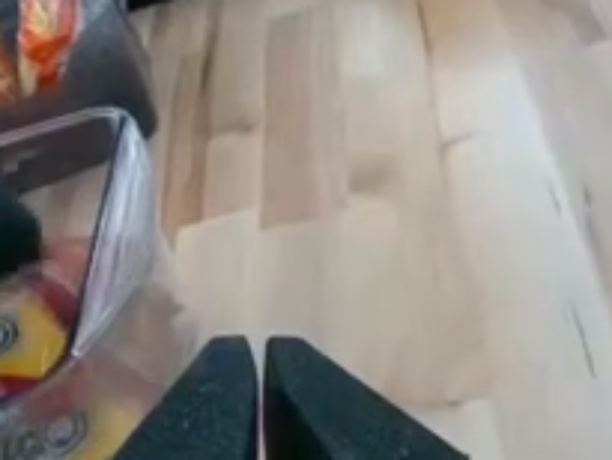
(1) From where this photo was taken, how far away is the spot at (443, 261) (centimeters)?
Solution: 40.4 centimeters.
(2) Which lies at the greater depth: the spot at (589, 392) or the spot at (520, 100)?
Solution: The spot at (520, 100).
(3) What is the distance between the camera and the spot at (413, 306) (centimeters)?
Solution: 38.9 centimeters.
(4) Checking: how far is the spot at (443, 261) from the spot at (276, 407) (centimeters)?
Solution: 31.8 centimeters.
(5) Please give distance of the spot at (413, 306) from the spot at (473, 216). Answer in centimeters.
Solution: 5.4 centimeters.
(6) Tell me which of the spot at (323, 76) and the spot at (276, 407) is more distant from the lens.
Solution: The spot at (323, 76).
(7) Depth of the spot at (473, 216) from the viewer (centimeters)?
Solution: 41.8 centimeters.
